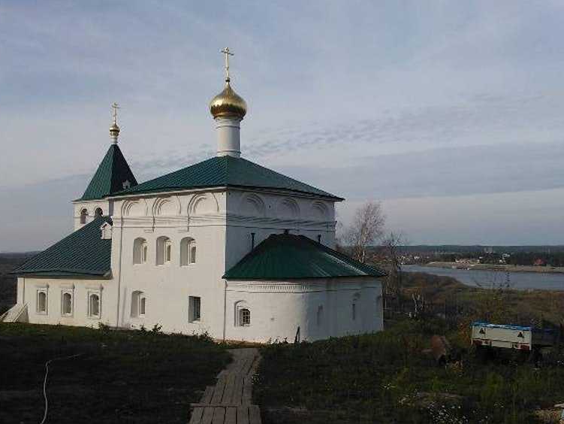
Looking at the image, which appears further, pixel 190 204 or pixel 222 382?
pixel 190 204

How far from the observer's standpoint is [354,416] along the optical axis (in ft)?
25.2

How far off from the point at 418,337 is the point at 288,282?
4.56 metres

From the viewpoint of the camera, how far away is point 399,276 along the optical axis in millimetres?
39302

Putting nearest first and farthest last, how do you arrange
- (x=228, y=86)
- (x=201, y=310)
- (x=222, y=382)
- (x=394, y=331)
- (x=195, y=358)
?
(x=222, y=382)
(x=195, y=358)
(x=394, y=331)
(x=201, y=310)
(x=228, y=86)

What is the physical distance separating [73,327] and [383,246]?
29.2 metres

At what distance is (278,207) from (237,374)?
10.3m

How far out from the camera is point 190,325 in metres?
19.1

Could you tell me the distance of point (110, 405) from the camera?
7.89 metres

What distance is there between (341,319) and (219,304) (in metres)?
3.53

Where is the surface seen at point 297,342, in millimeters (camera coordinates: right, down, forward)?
(393, 3240, 15752)

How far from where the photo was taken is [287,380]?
9900mm

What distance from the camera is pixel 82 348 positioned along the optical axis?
12450 millimetres

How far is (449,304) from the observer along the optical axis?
39.6 m

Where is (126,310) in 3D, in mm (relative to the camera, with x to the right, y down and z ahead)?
(-5169, 3264, 21274)

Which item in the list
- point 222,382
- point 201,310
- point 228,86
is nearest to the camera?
point 222,382

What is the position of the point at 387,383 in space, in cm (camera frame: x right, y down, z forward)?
(159, 259, 951)

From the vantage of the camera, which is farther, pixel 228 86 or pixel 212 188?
pixel 228 86

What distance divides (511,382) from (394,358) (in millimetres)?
2548

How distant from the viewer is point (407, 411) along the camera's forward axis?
7.77 m

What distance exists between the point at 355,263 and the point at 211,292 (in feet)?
14.8

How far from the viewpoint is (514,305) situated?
4560 centimetres
